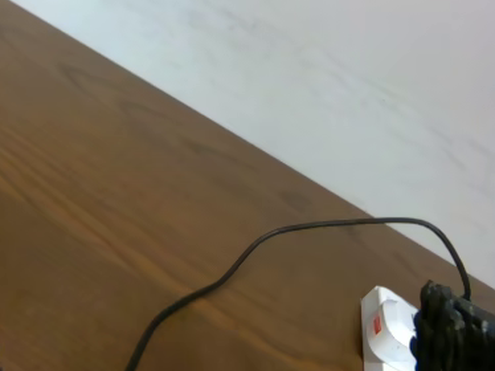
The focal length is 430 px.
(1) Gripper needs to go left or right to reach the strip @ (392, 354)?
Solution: Pretty sure it's right.
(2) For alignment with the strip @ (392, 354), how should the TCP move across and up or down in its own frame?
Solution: It's 155 mm to the right and 188 mm down in the gripper's frame.
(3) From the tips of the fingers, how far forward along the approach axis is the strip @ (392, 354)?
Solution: I'd say 178 mm.
